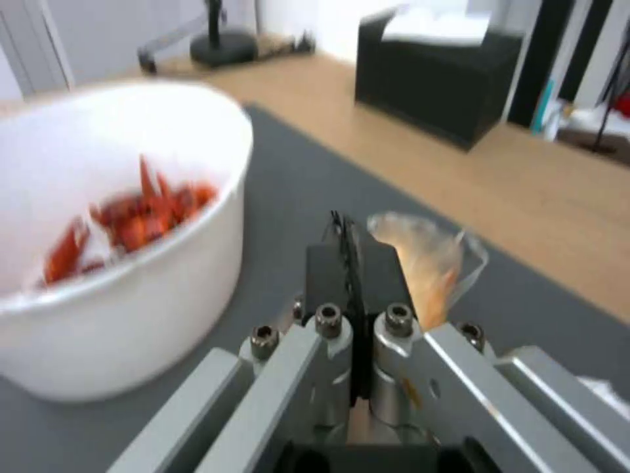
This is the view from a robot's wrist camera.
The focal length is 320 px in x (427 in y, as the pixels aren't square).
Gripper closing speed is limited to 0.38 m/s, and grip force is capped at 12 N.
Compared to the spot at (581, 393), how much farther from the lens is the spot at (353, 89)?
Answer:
507 mm.
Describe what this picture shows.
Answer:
A robot gripper points over a dark mat on a table, with a white tub holding red crayfish-like pieces on the left, a clear plastic-looking item with orange contents beyond the jaws, and a black box in the background.
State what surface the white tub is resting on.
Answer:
It rests on a dark grey mat laid over a wooden table.
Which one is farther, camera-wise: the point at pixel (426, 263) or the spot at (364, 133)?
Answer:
The spot at (364, 133).
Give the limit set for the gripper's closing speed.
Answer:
0.38 m/s
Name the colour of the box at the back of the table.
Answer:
The box is black.
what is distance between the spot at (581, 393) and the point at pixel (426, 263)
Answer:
152 mm.
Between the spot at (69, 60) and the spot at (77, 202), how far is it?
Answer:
696 mm.
